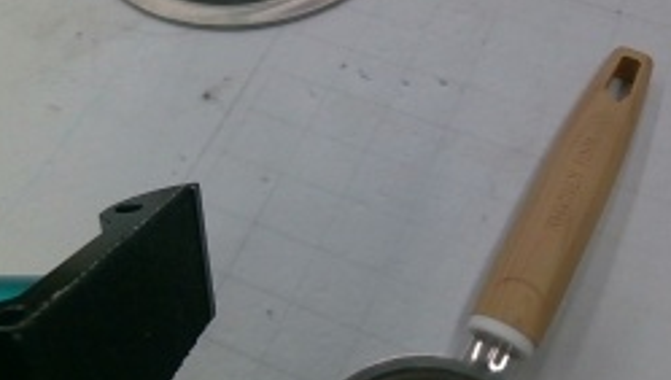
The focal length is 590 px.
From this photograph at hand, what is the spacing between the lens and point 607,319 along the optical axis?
0.17 metres

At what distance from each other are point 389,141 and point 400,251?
0.04m

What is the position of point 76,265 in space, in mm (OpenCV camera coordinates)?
(-29, 9, 72)

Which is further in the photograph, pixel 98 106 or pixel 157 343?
pixel 98 106

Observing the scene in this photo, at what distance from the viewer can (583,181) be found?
175 mm

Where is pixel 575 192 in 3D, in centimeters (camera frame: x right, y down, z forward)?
(7.5, 0.1, 17.4)

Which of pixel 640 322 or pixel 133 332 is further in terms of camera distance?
pixel 640 322

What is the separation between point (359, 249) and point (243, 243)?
0.126ft

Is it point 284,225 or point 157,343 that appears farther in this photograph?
point 284,225

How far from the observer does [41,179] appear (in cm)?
22.2

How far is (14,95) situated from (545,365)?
0.706 ft

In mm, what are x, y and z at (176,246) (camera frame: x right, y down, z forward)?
(-22, 8, 88)

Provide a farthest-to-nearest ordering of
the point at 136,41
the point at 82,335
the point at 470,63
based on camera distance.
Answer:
the point at 136,41 > the point at 470,63 > the point at 82,335

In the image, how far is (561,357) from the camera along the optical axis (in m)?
0.17

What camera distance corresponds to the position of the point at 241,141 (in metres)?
0.22

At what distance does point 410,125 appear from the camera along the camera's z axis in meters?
0.21

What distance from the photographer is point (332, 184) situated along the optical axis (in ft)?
0.68

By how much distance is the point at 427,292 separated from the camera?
0.18 m

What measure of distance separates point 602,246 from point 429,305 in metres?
0.06

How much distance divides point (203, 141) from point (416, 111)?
78 mm

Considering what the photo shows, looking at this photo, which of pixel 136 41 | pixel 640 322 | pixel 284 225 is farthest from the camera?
pixel 136 41

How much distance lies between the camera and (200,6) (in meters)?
0.25

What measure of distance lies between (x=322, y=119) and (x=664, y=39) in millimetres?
140
